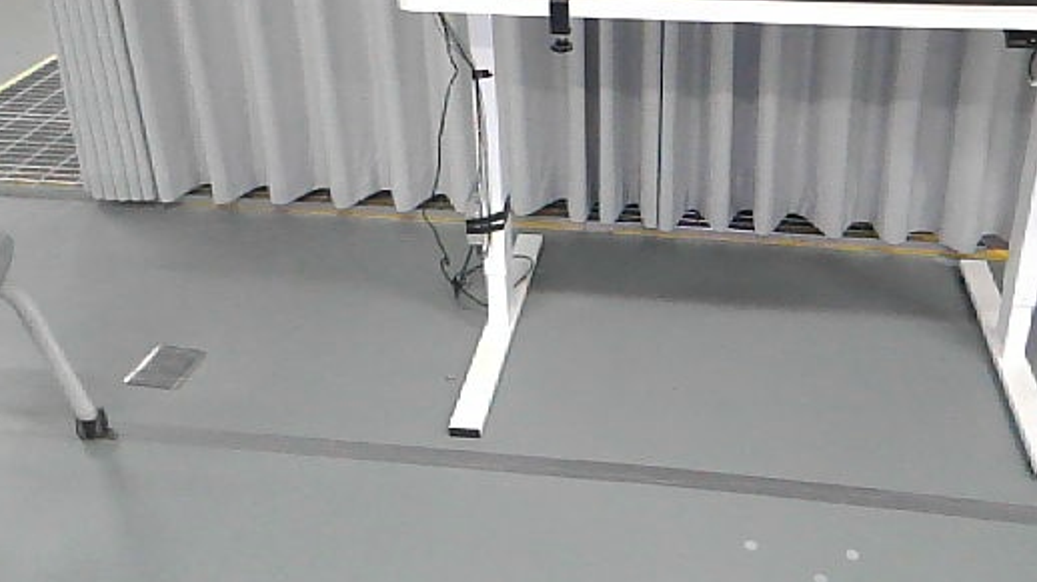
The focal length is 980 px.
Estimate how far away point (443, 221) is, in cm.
248.5
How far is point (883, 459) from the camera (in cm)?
179.6
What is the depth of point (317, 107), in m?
2.503
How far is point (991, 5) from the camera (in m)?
1.472
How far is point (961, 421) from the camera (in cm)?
189.5
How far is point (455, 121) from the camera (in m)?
2.350
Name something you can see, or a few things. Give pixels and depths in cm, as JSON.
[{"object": "black power cable", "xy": [457, 61], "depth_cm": 228.0}]
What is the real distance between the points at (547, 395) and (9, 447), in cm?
98.9
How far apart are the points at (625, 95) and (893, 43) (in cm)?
62.5
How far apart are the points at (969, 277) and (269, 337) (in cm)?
157.3
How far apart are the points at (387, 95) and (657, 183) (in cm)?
69.9
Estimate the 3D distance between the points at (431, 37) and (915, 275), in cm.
128.2
